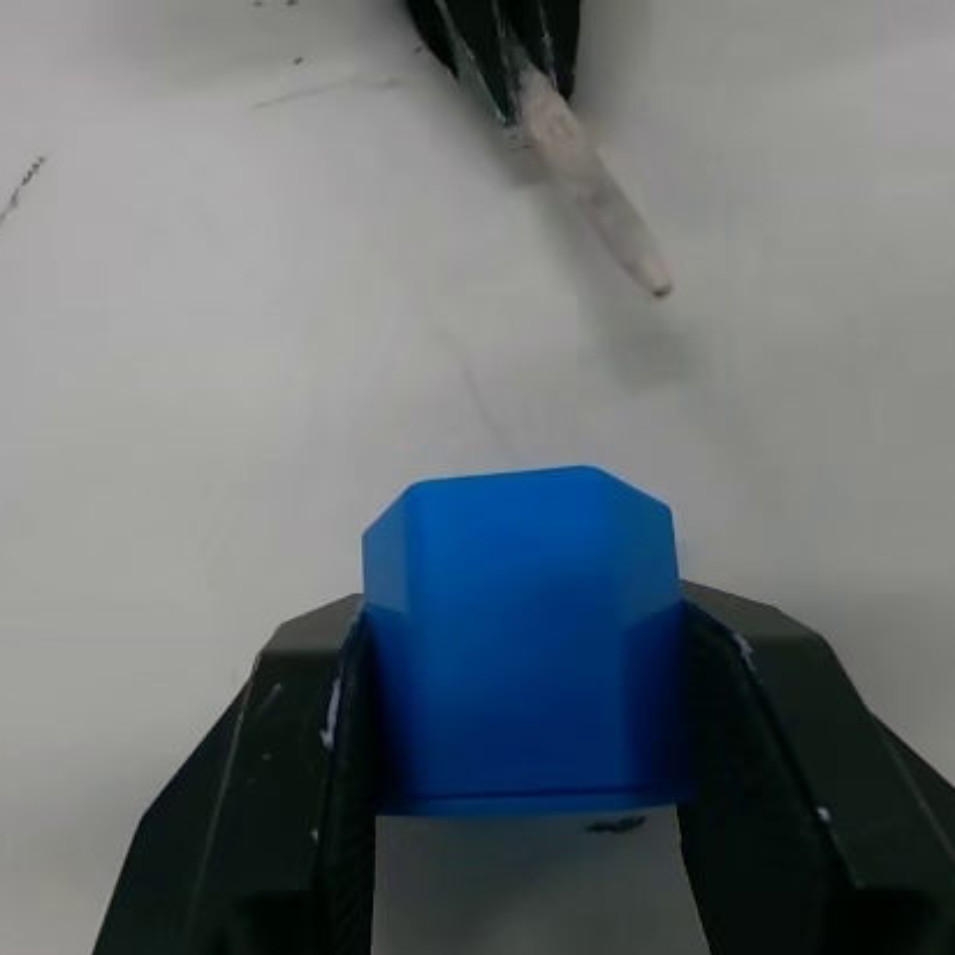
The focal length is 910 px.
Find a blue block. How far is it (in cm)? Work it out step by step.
Location: (525, 592)
Edges: (518, 473), (530, 809)
Apparent span = √((530 − 518)² + (809 − 473)²) = 336 px
Real span ≈ 2.9 cm
Distance = focal length × real span ÷ apparent span = 910 × 2.9 ÷ 336 = 7.9 cm
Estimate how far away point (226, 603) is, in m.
0.11
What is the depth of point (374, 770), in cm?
8.1
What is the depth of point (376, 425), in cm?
11.4
